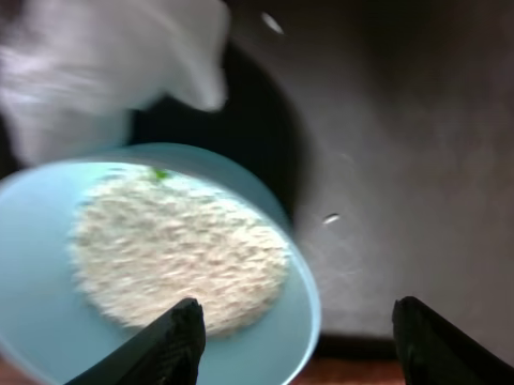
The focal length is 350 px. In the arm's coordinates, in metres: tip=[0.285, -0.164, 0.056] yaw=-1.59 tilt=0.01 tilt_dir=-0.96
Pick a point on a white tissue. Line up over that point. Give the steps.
White tissue: at (94, 55)
Where the gripper would land: (292, 207)
Error right in the picture ~ -0.052 m
Error up in the picture ~ 0.065 m
Picture right, in the arm's axes = (cos(yaw), sin(yaw)) = (cos(-1.59), sin(-1.59)) = (-0.019, -1.000)
Picture up, in the arm's axes = (-sin(yaw), cos(yaw)) = (1.000, -0.019)
Move = error right * picture right + error up * picture up = -0.052 * (-0.019, -1.000) + 0.065 * (1.000, -0.019) = (0.066, 0.051) m
Goal = tip + move = (0.285, -0.164) + (0.066, 0.051) = (0.351, -0.113) m
Length of the move = sqrt(0.066**2 + 0.051**2) = 0.083 m
Lined up before the move (within 0.02 m)? 0.083 >= 0.02, so no
